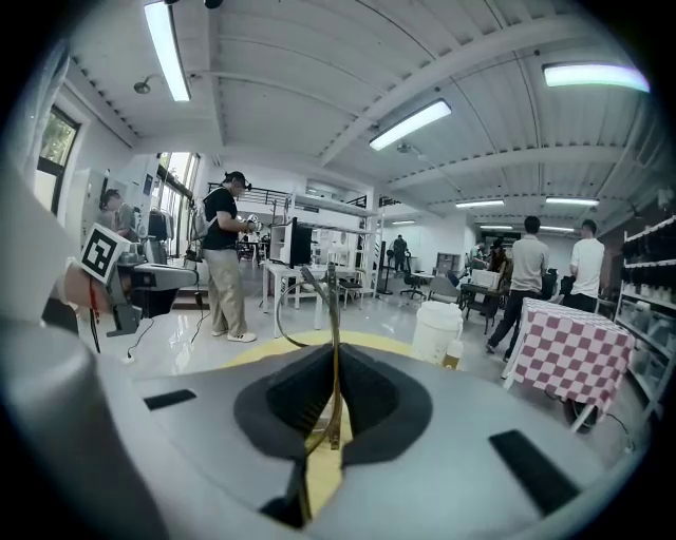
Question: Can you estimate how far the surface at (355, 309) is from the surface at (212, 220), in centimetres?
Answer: approx 230.2 cm

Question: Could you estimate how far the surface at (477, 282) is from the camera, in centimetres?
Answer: Roughly 201.8 cm from the viewpoint.

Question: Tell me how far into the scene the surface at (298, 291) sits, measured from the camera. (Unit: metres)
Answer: The camera is 2.398 m from the surface at (298, 291).

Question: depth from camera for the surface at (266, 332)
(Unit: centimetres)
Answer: Estimated at 167.2 cm.

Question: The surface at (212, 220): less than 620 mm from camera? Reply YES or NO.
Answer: NO.

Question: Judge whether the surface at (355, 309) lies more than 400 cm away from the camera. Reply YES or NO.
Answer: NO.

